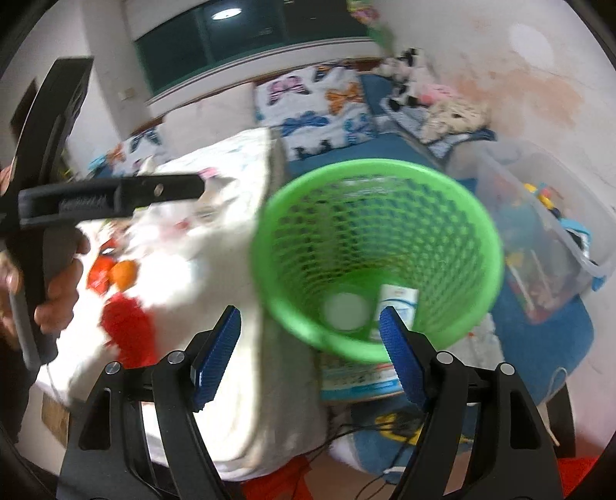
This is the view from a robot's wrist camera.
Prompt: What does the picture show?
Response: A gripper's view of a cluttered room with a green basket, a table with a white covering, a blue couch with pillows and a clear plastic bin.

Prompt: i need the depth for pixel (198, 424)
Report lengths in centimeters. Round it.
Response: ~13 centimeters

Prompt: What's the depth to the green basket at (385, 215), in centimeters? Round it.
Response: ~36 centimeters

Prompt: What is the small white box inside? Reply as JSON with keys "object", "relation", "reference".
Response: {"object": "small white box", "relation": "in", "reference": "green basket"}

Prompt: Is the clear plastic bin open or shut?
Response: Open

